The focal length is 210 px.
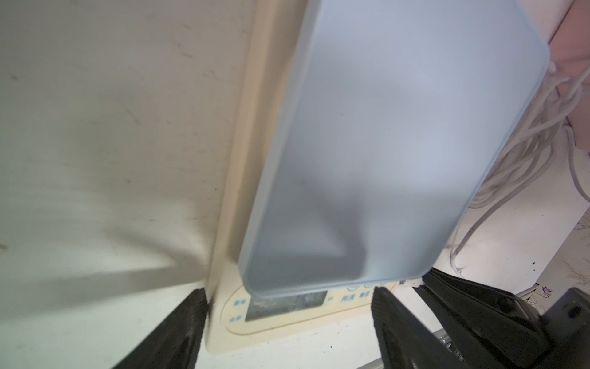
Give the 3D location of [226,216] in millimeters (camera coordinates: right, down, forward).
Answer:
(-28, 14, 89)

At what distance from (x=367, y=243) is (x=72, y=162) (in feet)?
0.38

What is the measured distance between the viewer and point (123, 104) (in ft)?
0.21

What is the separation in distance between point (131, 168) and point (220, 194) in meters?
0.03

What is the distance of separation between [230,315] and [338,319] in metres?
0.07

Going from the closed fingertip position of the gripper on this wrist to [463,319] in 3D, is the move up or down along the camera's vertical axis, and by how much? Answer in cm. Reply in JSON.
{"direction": "down", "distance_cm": 4.1}

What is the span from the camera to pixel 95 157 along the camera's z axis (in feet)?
0.22

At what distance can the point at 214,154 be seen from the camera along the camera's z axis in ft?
0.27

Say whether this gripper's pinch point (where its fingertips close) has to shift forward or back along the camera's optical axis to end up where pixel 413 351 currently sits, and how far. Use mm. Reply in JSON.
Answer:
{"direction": "back", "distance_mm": 30}

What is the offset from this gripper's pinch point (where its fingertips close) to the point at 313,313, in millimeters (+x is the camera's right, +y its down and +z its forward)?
(13, 23, 28)

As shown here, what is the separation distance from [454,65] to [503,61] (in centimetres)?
2.8

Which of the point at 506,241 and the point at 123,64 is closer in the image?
the point at 123,64

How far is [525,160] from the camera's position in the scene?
8.14 inches

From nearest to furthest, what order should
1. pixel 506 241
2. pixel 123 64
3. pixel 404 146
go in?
pixel 123 64 < pixel 404 146 < pixel 506 241

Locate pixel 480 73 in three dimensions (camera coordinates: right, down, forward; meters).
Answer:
(0.076, -0.041, 0.083)

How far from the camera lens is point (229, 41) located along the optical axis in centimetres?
6.9

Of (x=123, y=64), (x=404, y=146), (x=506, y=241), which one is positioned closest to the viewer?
(x=123, y=64)

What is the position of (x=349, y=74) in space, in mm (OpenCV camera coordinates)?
(18, -31, 65)

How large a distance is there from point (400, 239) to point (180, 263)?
0.11 meters

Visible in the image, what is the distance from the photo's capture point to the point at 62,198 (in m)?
0.07

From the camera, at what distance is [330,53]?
0.06m

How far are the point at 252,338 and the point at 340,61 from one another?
0.422 feet

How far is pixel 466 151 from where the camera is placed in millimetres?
98

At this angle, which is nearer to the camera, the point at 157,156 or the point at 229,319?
the point at 157,156

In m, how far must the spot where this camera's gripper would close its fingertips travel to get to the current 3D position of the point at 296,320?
0.04

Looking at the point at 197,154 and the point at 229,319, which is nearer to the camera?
the point at 197,154

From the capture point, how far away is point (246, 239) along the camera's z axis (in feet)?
0.26
